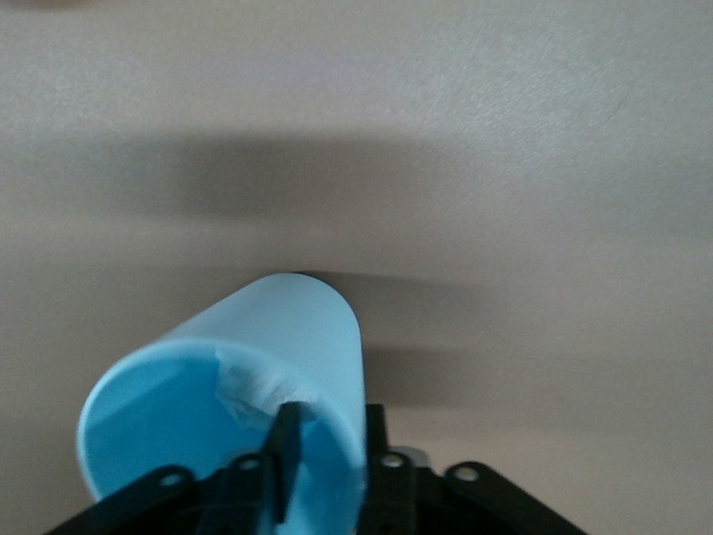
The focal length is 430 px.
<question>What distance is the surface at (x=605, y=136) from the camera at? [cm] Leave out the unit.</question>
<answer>15.4</answer>
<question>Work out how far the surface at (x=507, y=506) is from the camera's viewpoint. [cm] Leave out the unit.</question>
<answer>9.6</answer>
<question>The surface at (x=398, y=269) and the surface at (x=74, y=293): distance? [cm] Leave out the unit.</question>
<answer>14.1</answer>
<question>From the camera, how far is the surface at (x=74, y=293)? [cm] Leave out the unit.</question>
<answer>18.6</answer>
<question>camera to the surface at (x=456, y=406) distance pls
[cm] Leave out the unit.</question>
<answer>19.0</answer>
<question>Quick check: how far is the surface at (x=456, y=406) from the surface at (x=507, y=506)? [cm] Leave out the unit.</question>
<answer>9.5</answer>
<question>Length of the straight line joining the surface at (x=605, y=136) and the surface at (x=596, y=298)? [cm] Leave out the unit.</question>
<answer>6.2</answer>
